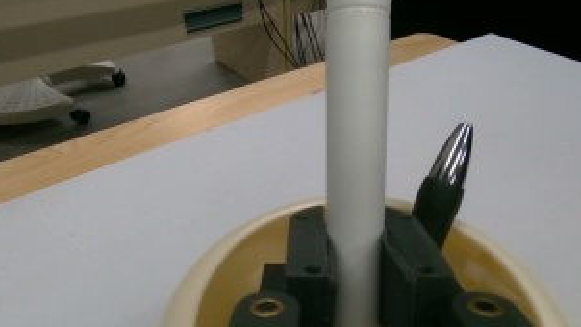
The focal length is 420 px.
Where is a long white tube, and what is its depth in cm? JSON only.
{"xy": [358, 10], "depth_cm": 7.9}
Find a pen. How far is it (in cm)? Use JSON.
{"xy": [439, 195], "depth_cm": 10.6}
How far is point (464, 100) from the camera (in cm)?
38.9
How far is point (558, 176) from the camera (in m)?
0.301
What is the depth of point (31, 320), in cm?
21.1
